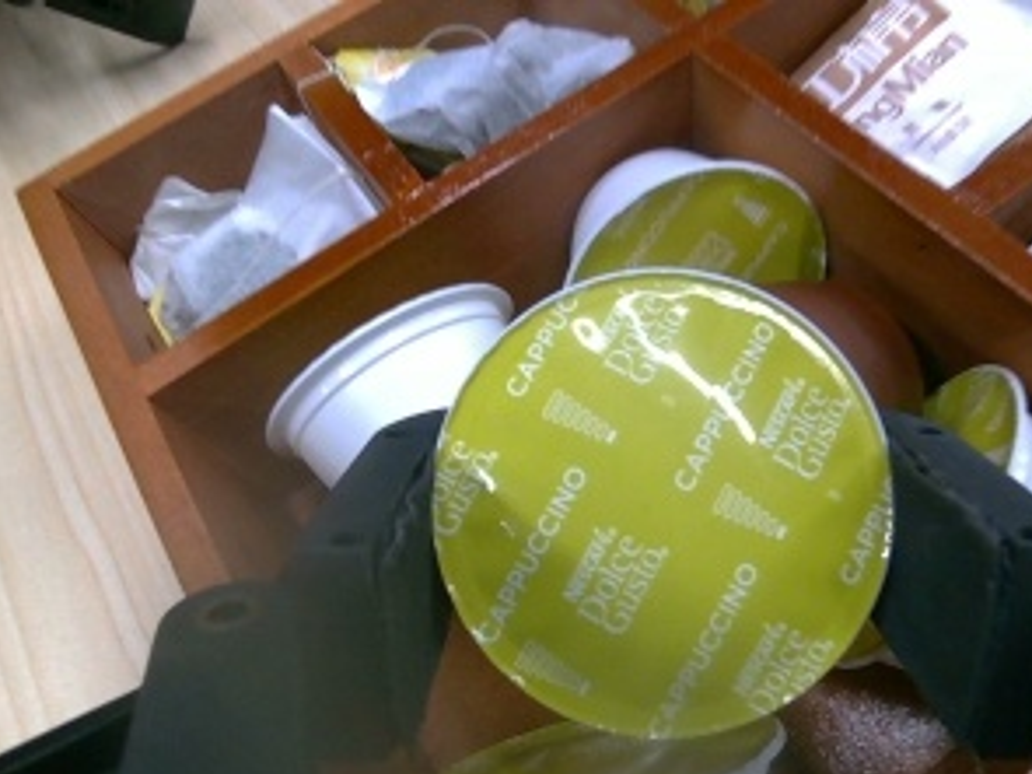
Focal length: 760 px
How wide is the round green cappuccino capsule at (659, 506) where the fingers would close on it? 5.0 cm.
